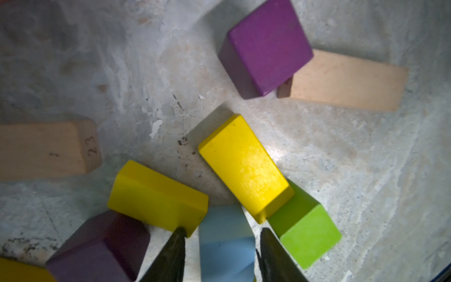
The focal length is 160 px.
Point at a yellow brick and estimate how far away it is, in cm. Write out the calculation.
Position in the image: (151, 198)
Edge pixels: (115, 181), (200, 221)
Span in pixels = sqrt((200 - 115)^2 + (221 - 181)^2) = 94 px
Actual span ≈ 5.1 cm
Depth = focal length * actual span / span in pixels = 160 * 5.1 / 94 = 8.7 cm
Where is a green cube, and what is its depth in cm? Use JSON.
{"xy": [304, 227], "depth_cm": 8.7}
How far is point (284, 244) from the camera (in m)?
0.087
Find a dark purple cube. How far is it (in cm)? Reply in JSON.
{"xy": [102, 254], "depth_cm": 7.3}
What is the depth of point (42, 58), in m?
0.079
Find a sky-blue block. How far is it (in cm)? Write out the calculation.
Position in the image: (226, 235)
Edge pixels: (199, 243), (254, 243)
Span in pixels = 254 - 199 = 55 px
Actual span ≈ 2.9 cm
Depth = focal length * actual span / span in pixels = 160 * 2.9 / 55 = 8.4 cm
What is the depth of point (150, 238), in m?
0.107
